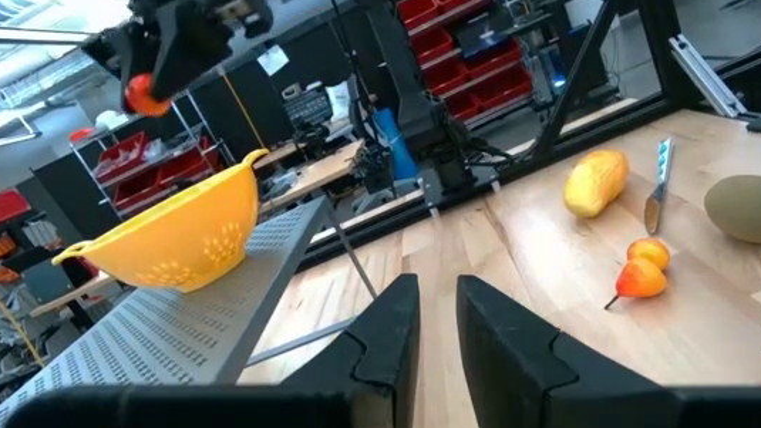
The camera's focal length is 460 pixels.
From the camera's view, which side of the gripper is the yellow colander not on, right or left? right
If the left and right halves of the photo were swapped, would the yellow colander end up in the right half? yes
